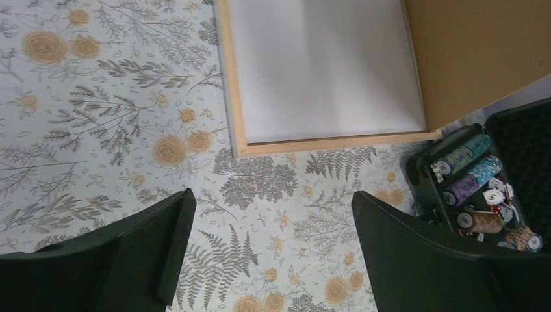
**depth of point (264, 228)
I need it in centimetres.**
About 40.2 cm

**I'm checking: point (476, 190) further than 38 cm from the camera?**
Yes

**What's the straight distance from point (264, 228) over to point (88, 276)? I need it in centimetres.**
About 34.5 cm

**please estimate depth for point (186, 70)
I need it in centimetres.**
About 38.8 cm

